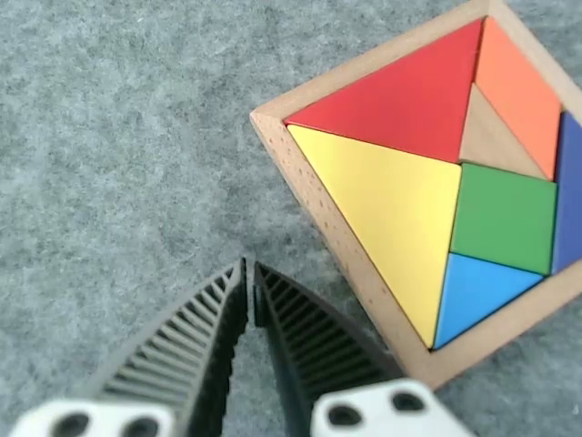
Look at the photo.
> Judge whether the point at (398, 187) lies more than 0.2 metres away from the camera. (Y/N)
N.
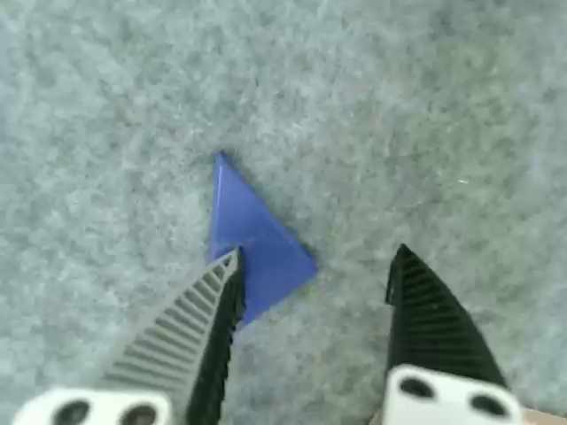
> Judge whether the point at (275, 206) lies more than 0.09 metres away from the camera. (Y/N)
Y.
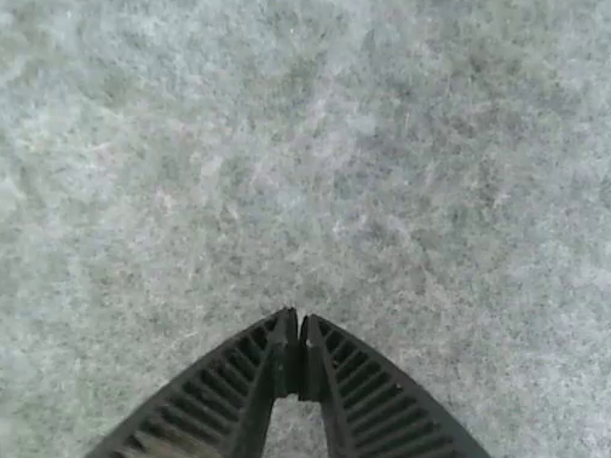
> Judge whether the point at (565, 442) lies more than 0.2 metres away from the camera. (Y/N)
N.
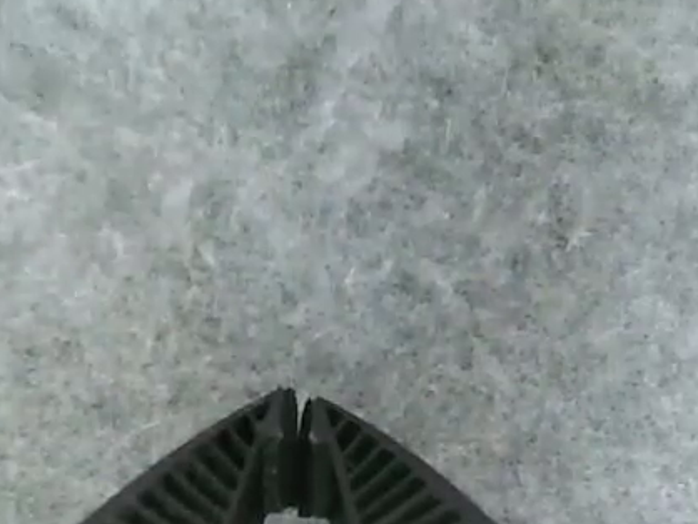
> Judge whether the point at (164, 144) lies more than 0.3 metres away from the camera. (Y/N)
N.
